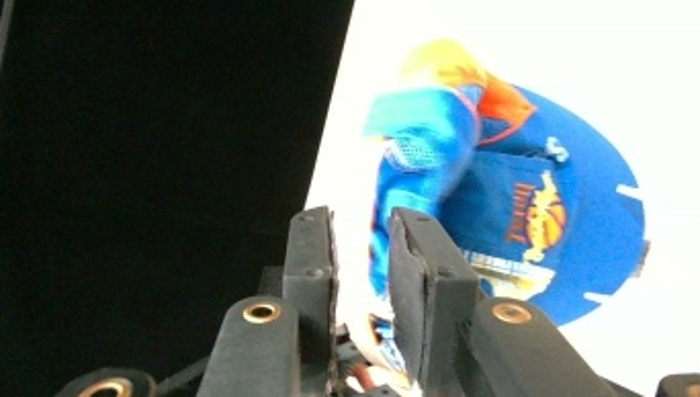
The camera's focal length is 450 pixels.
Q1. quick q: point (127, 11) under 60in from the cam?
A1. yes

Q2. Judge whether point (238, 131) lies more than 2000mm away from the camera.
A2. no

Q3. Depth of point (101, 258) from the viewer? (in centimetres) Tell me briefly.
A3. Looking through the camera, point (101, 258) is about 104.3cm away.

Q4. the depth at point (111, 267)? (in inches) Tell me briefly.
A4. Relative to the camera, point (111, 267) sits at a depth of 41.8in.

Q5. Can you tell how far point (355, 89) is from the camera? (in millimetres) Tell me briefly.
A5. Point (355, 89) sits 581mm from the camera.

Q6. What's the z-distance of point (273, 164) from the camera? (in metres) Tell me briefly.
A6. The camera is separated from point (273, 164) by 1.226m.

